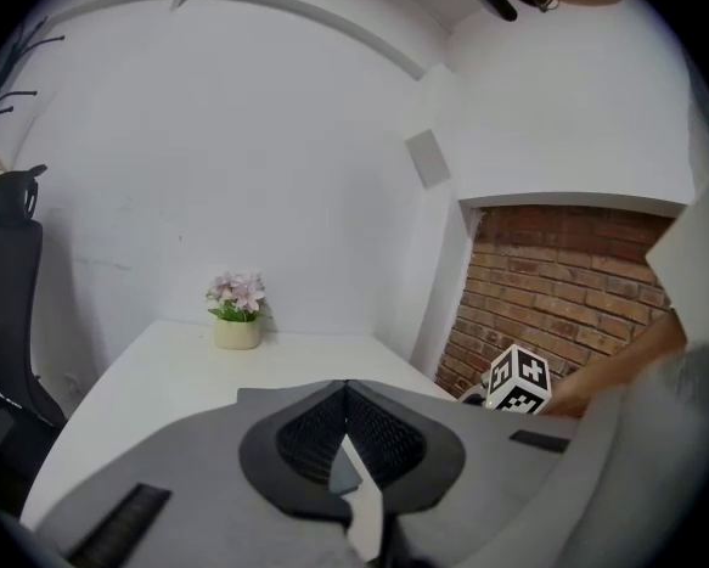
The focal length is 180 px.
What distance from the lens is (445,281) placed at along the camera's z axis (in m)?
0.76

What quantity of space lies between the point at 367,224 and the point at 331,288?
0.29 metres

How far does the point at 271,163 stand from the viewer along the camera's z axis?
0.49 m

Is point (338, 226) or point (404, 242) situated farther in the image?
point (404, 242)

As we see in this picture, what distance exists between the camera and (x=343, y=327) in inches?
28.84

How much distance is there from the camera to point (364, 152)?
63.6 cm

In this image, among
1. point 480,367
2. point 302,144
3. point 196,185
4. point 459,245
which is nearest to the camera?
point 196,185

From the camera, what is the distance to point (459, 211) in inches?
28.79

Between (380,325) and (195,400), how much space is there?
0.72 metres

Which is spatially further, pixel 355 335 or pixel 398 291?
pixel 398 291

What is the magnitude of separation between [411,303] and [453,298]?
21.0cm

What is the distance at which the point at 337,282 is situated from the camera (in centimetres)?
68.3

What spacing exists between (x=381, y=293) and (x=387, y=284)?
0.05 metres

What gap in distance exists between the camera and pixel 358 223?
68.0 centimetres

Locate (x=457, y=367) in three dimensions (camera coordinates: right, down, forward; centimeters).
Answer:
(47.5, 38.2, 74.0)

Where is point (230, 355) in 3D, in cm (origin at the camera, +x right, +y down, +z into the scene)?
(-31.2, 18.2, 39.0)

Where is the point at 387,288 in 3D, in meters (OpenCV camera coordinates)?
(0.146, 0.022, 0.808)

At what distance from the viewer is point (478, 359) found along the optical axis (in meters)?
0.67

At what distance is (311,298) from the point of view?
0.64 metres

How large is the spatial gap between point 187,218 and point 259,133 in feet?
1.15

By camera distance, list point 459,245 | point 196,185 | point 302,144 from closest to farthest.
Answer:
point 196,185 → point 302,144 → point 459,245

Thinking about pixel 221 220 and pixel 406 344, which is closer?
pixel 221 220

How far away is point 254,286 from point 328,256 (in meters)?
0.29
